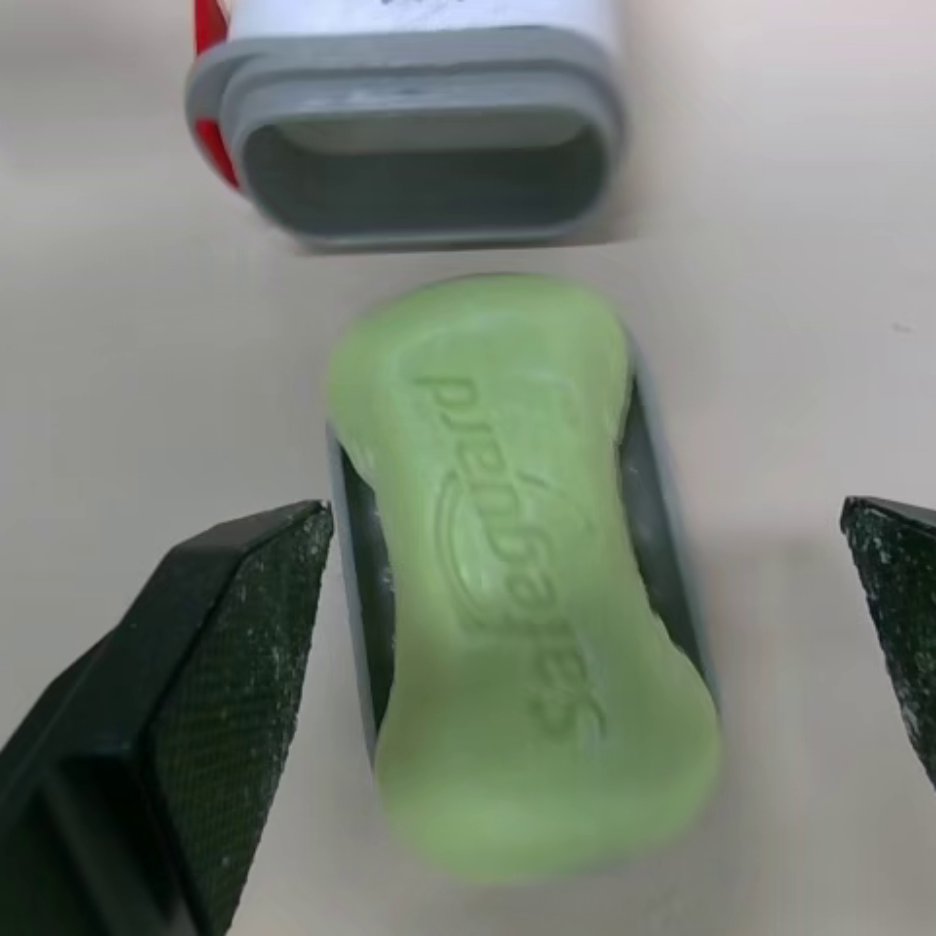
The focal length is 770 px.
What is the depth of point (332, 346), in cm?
13.7
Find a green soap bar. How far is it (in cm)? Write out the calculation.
Pixel: (525, 585)
Endpoints: (479, 278), (564, 873)
Apparent span = sqrt((564 - 479)^2 + (873 - 278)^2) = 601 px
Real span ≈ 8.0 cm
Distance = focal length * real span / apparent span = 770 * 8.0 / 601 = 10.2 cm
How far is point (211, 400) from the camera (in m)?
0.14
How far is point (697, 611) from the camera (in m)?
0.12
